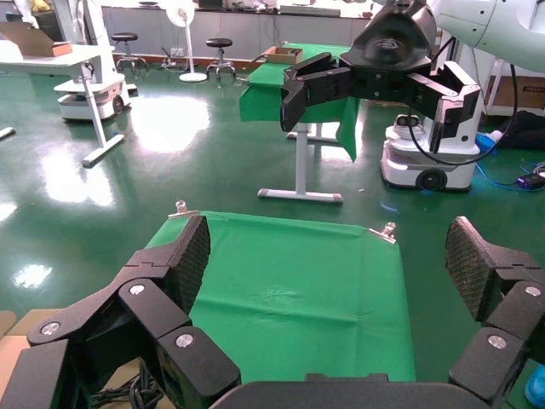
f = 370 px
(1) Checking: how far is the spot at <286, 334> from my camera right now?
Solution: ~0.66 m
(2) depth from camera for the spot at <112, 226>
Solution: ~2.15 m
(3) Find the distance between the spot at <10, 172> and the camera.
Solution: ~2.69 m
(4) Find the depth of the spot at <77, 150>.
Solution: ~2.98 m
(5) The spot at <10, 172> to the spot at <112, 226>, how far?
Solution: ~1.10 m
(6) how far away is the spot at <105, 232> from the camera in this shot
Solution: ~2.10 m
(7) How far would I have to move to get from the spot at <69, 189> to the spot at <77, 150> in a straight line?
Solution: ~0.62 m
